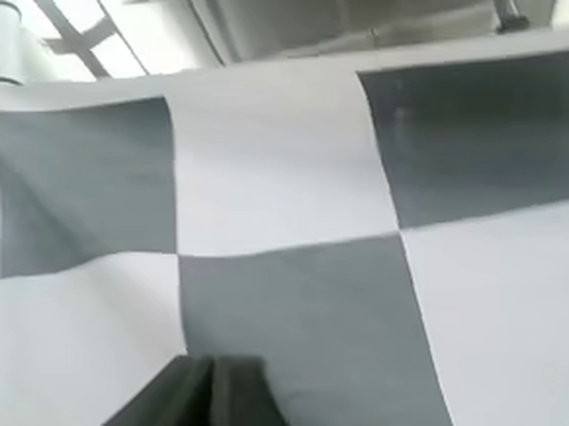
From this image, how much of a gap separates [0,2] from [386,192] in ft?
1.287

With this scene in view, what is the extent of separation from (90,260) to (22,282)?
4.9cm

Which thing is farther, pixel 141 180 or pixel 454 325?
pixel 141 180

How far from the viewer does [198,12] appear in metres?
2.706

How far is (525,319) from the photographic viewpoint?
472 mm

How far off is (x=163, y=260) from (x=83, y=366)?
0.299ft

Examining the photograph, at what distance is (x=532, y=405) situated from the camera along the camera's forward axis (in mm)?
445

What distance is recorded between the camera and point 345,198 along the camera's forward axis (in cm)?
54.8

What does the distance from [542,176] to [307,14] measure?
2366 millimetres

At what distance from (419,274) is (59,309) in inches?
9.67

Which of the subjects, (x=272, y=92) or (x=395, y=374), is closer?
(x=395, y=374)

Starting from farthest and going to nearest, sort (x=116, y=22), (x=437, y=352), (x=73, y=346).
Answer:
(x=116, y=22), (x=73, y=346), (x=437, y=352)

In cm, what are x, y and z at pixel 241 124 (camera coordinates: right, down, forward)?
(-3.3, -6.8, 58.0)

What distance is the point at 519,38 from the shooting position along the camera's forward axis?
55.0 centimetres

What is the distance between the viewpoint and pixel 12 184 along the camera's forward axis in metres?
0.554

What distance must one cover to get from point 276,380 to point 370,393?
0.062 m

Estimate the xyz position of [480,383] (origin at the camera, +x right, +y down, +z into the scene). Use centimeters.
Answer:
(11.8, 10.3, 45.9)

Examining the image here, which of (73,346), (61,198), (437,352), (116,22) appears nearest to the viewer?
(437,352)

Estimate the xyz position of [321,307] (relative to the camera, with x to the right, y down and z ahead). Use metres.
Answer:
(0.025, 0.063, 0.511)

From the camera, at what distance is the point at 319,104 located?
57.2cm

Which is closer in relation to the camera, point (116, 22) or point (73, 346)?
point (73, 346)

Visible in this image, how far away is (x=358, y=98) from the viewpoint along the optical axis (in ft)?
1.860

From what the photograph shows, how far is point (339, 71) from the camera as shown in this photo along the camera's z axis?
57.2 cm
